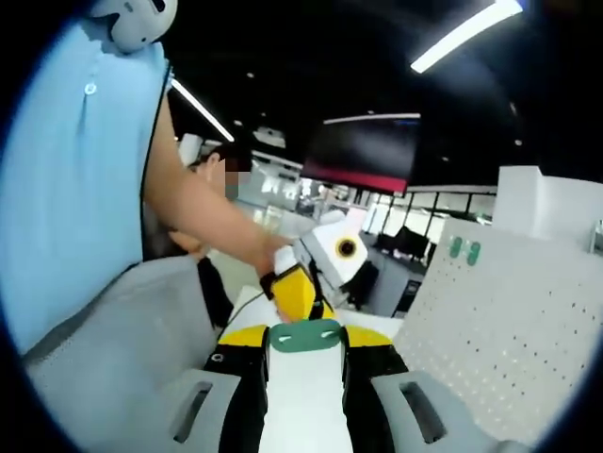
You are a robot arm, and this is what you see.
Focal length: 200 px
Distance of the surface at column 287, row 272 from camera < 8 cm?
no
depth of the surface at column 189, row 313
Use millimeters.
I'd estimate 260 mm.
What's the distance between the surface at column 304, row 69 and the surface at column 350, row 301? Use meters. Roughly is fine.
Just about 3.12 m.
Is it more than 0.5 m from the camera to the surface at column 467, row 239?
no
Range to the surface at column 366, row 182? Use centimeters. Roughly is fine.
72 cm.
